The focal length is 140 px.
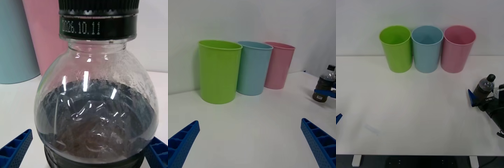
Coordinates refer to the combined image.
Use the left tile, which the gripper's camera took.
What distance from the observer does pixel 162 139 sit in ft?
0.635

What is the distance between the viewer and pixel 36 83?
340 millimetres

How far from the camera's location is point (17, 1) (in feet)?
0.913

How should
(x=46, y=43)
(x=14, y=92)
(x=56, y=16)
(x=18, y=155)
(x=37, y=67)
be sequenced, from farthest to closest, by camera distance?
(x=37, y=67)
(x=14, y=92)
(x=46, y=43)
(x=56, y=16)
(x=18, y=155)

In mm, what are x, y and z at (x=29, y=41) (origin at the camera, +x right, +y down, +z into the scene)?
(-128, -100, 324)

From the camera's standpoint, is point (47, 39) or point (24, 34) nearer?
point (47, 39)

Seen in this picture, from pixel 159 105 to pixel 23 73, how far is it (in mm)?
313

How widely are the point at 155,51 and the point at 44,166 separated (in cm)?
35.4

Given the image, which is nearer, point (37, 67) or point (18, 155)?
point (18, 155)

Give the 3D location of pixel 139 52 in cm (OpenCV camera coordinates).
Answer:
(14.5, -8.1, 36.9)

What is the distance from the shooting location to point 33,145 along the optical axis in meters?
0.190

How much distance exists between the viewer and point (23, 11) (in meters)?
0.292

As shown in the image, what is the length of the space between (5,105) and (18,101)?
0.026 m

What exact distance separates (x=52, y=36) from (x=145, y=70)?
24.8 centimetres

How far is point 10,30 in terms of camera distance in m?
0.290

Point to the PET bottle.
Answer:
[94, 119]

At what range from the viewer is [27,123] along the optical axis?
0.746 feet

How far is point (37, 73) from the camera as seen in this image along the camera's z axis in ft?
1.216
